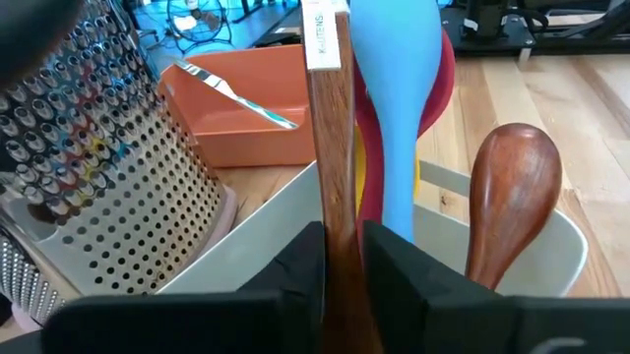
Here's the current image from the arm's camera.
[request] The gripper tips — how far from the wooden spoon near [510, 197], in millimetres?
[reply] 83
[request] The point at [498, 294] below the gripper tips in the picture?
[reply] yes
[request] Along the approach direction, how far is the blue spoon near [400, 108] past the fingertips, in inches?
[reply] 1.2
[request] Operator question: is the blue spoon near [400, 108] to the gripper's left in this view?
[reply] no
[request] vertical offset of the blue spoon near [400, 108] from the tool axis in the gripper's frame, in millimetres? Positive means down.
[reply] -39
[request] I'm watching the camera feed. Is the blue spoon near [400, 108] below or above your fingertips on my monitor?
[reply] above
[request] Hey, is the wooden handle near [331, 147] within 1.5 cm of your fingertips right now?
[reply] no
